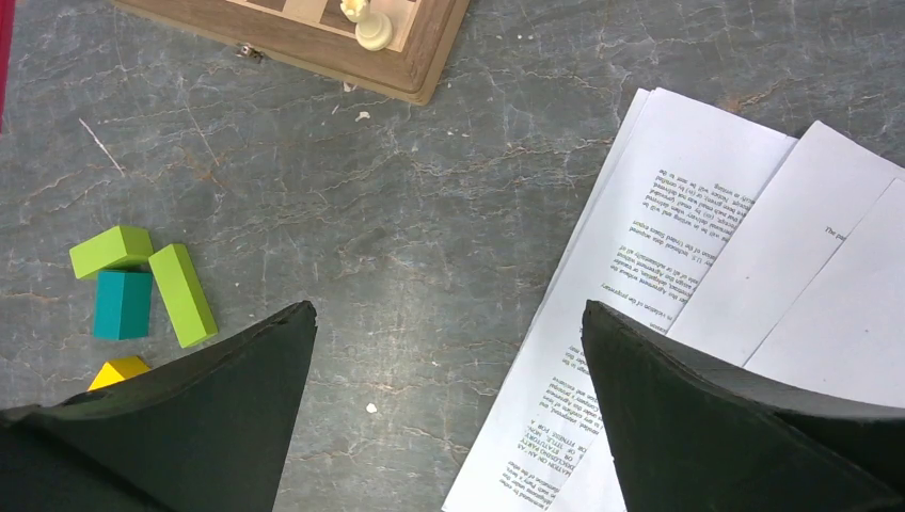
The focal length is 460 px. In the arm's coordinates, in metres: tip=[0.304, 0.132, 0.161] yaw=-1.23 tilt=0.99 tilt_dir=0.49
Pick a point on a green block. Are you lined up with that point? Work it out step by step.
Green block: pixel (171, 261)
Going straight down, the gripper lands at: (501, 303)
Gap right in the picture ≈ -0.244 m
Gap up in the picture ≈ 0.030 m
Picture right, in the arm's axes = (cos(yaw), sin(yaw)) = (cos(-1.23), sin(-1.23)) = (0.334, -0.942)
Picture up, in the arm's axes = (-sin(yaw), cos(yaw)) = (0.942, 0.334)
Move = gap right · picture right + gap up · picture up = -0.244 · (0.334, -0.942) + 0.030 · (0.942, 0.334) = (-0.053, 0.240) m
Goal = tip + move = (0.304, 0.132) + (-0.053, 0.240) = (0.251, 0.372) m
Length of the move = √((-0.053)² + 0.240²) = 0.246 m
Lined up (within 0.02 m)? 0.246 ≥ 0.02, so no
